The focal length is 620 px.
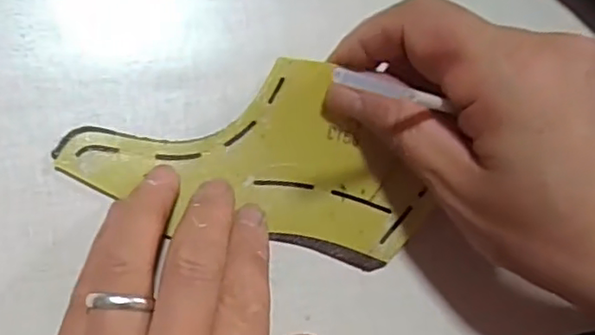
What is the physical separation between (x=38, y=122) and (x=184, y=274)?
0.09 metres

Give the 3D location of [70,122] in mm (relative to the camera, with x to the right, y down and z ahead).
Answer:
(-86, -17, 229)

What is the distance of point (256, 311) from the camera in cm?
20.2

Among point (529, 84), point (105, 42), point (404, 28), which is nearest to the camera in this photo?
point (529, 84)

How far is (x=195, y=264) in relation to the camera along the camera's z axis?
188mm

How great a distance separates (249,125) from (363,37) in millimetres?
54

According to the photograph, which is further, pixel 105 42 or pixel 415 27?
pixel 105 42

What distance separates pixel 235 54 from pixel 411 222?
0.10 meters

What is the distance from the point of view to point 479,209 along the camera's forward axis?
207 mm

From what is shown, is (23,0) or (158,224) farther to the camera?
(23,0)

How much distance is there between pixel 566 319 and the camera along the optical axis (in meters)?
0.26

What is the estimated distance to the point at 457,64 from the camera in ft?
0.66

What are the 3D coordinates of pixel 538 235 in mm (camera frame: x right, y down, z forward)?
(73, 21, 199)

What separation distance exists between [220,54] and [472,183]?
10.9 centimetres

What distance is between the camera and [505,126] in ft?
0.64

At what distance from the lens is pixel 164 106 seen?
0.24 meters

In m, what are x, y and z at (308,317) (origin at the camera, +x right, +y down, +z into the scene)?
(0.004, 0.059, 0.245)

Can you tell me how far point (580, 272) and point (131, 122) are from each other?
0.531 feet

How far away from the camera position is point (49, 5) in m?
0.23

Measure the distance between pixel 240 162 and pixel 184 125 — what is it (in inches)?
1.03

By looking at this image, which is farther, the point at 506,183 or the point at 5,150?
the point at 5,150

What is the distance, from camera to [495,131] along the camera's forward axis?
0.20m

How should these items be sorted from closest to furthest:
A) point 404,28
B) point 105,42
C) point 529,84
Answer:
point 529,84, point 404,28, point 105,42
